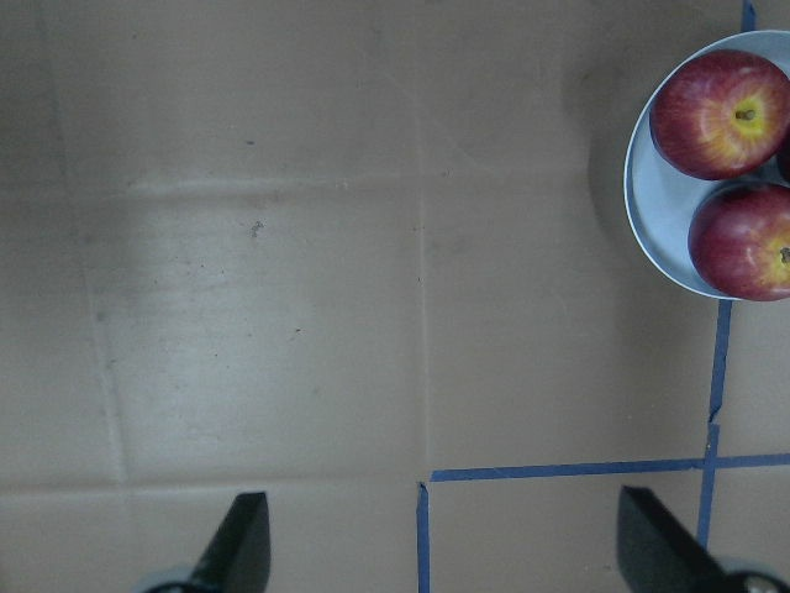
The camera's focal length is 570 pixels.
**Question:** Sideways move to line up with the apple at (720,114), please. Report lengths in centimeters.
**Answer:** Right by 17.4 centimeters.

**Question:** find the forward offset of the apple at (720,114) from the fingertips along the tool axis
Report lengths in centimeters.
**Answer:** 19.0 centimeters.

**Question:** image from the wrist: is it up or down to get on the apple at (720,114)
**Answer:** Up.

